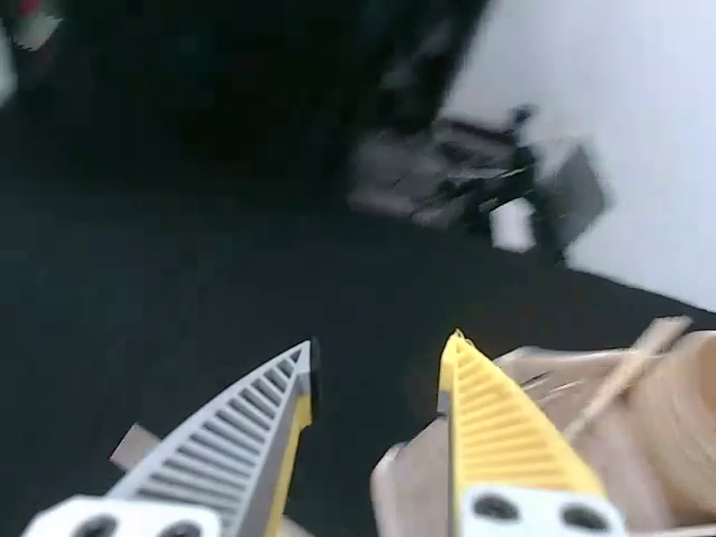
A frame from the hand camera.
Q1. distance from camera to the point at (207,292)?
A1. approximately 354 mm

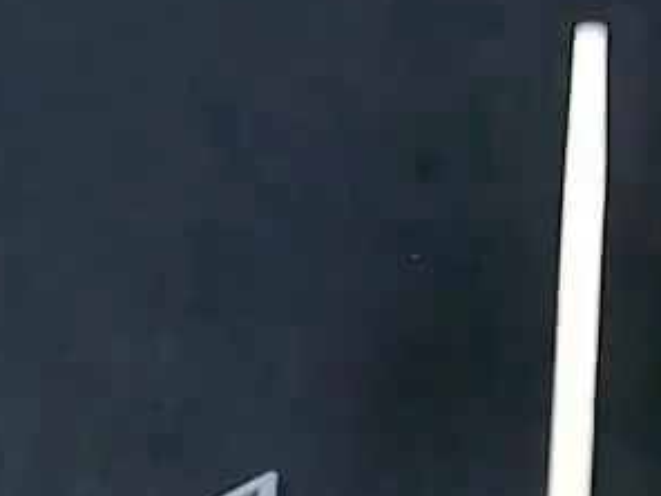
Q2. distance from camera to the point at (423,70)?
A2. approximately 149 mm

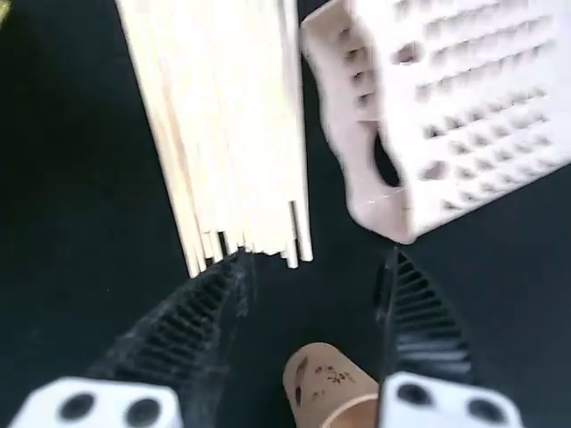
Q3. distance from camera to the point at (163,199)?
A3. approximately 259 mm

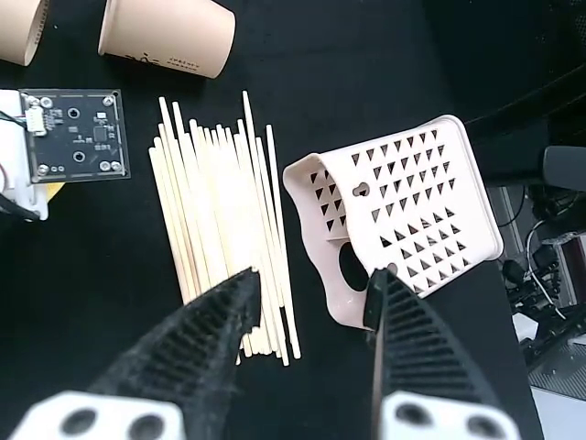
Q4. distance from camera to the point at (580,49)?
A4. approximately 557 mm

